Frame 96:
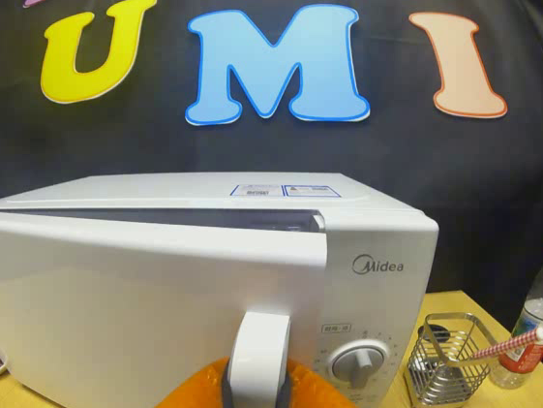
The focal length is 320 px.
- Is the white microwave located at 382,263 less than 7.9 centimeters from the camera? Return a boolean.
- False
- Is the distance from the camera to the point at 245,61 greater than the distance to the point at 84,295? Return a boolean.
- True
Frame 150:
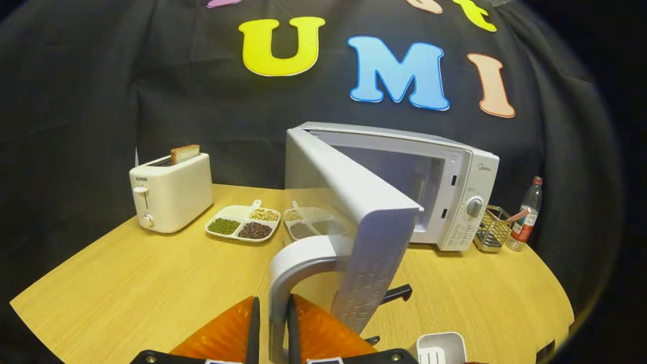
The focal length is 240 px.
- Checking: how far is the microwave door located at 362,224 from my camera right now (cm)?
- 9.8 centimeters
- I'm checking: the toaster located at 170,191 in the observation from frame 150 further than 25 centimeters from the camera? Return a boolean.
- True
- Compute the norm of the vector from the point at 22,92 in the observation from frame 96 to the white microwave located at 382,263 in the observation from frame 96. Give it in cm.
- 85.2 centimeters
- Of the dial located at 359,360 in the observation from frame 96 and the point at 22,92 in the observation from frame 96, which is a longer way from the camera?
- The point at 22,92 in the observation from frame 96
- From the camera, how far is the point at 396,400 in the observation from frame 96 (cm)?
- 26.0 centimeters
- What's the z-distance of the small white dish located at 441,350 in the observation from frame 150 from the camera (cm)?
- 21.0 centimeters
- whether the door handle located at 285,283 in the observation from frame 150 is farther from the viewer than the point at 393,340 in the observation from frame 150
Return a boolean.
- False
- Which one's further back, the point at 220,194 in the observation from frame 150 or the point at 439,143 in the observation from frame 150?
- The point at 220,194 in the observation from frame 150
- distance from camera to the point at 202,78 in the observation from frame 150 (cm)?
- 73.0 centimeters
